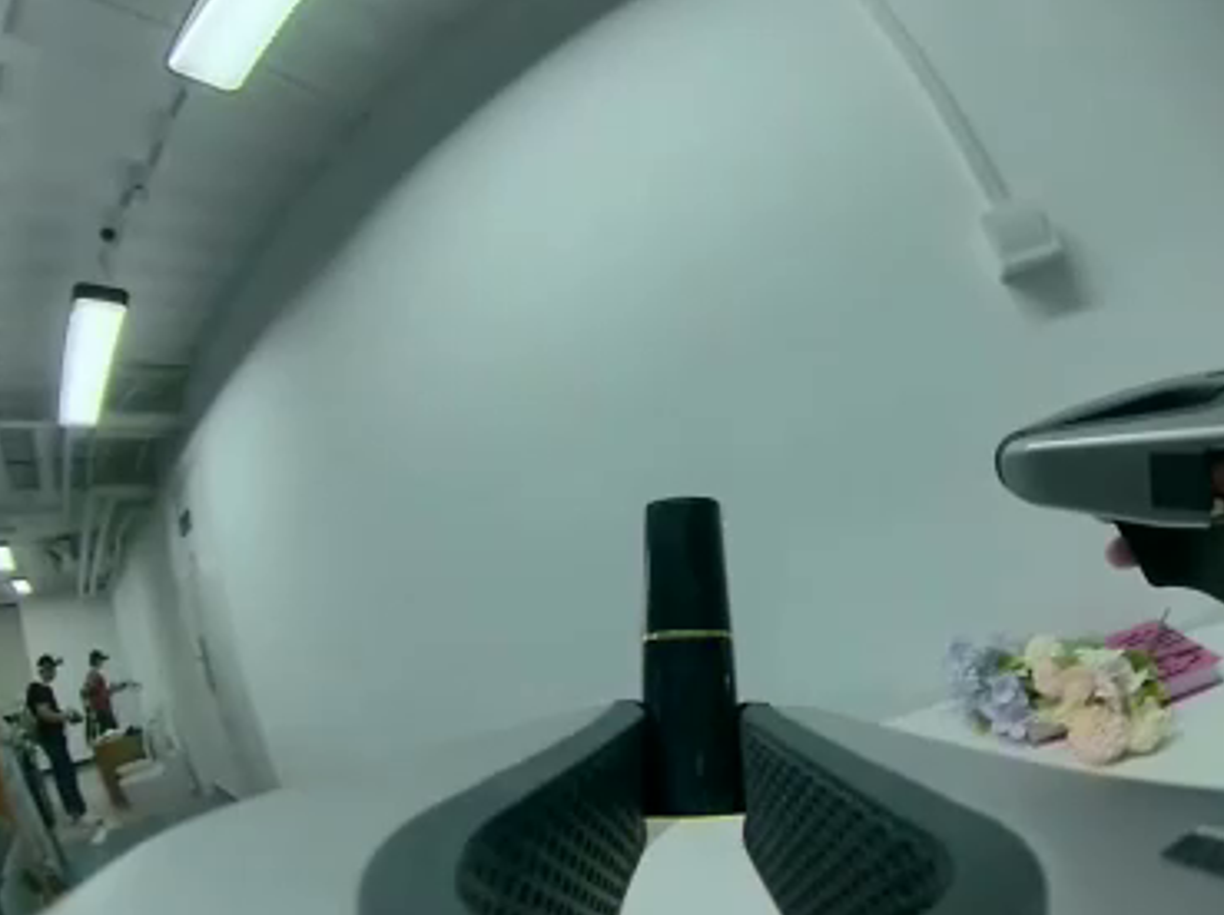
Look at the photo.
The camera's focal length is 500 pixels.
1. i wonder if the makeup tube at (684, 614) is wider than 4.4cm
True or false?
false
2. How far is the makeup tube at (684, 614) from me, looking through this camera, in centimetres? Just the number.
11.1
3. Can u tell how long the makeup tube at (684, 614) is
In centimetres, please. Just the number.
7.2
